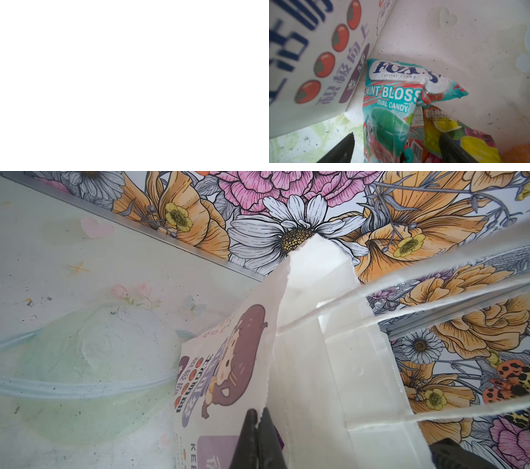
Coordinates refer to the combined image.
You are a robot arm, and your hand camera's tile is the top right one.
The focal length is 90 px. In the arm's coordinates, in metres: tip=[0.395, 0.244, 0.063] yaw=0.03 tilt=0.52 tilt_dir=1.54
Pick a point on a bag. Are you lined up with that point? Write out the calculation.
Bag: pixel (311, 63)
Going straight down, the gripper lands at: (395, 138)
Error right in the image: about -0.050 m
Error up in the image: about 0.061 m
Image right, in the arm's axes = (cos(yaw), sin(yaw)) = (cos(0.03), sin(0.03)) = (1.000, 0.030)
Image up, in the arm's axes = (-sin(yaw), cos(yaw)) = (-0.030, 1.000)
Move = error right * image right + error up * image up = -0.050 * (1.000, 0.030) + 0.061 * (-0.030, 1.000) = (-0.052, 0.059) m
Target = tip + move = (0.395, 0.244) + (-0.052, 0.059) = (0.343, 0.303) m
Length of the move = sqrt((-0.052)^2 + 0.059^2) = 0.079 m
Lined up (within 0.02 m)? 0.079 >= 0.02, so no
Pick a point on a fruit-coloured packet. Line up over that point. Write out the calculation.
Fruit-coloured packet: pixel (452, 127)
Going straight down, the gripper lands at: (395, 138)
Error right in the image: about 0.066 m
Error up in the image: about 0.007 m
Image right, in the arm's axes = (cos(yaw), sin(yaw)) = (cos(0.03), sin(0.03)) = (1.000, 0.030)
Image up, in the arm's axes = (-sin(yaw), cos(yaw)) = (-0.030, 1.000)
Move = error right * image right + error up * image up = 0.066 * (1.000, 0.030) + 0.007 * (-0.030, 1.000) = (0.066, 0.009) m
Target = tip + move = (0.395, 0.244) + (0.066, 0.009) = (0.461, 0.253) m
Length of the move = sqrt(0.066^2 + 0.009^2) = 0.067 m
Lined up before the move (within 0.02 m)? 0.067 >= 0.02, so no
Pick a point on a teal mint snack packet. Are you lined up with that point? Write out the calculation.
Teal mint snack packet: pixel (390, 98)
Going straight down, the gripper lands at: (395, 138)
Error right in the image: about -0.006 m
Error up in the image: about 0.039 m
Image right, in the arm's axes = (cos(yaw), sin(yaw)) = (cos(0.03), sin(0.03)) = (1.000, 0.030)
Image up, in the arm's axes = (-sin(yaw), cos(yaw)) = (-0.030, 1.000)
Move = error right * image right + error up * image up = -0.006 * (1.000, 0.030) + 0.039 * (-0.030, 1.000) = (-0.007, 0.039) m
Target = tip + move = (0.395, 0.244) + (-0.007, 0.039) = (0.388, 0.283) m
Length of the move = sqrt((-0.007)^2 + 0.039^2) = 0.040 m
Lined up (within 0.02 m)? 0.040 >= 0.02, so no
